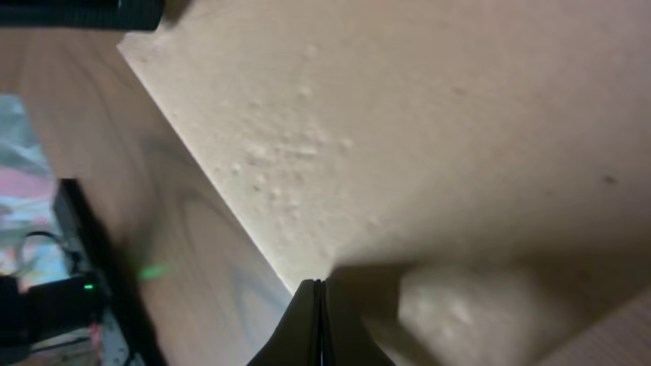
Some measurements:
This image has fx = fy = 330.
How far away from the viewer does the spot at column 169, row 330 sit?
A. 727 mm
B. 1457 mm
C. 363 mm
C
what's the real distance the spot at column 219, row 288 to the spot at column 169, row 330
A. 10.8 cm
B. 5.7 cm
A
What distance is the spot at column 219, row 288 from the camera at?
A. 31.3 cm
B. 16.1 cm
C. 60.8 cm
A
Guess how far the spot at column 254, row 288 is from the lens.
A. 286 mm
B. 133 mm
A
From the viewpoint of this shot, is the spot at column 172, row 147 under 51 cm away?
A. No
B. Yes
B
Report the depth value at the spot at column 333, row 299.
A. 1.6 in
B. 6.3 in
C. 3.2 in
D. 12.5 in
C
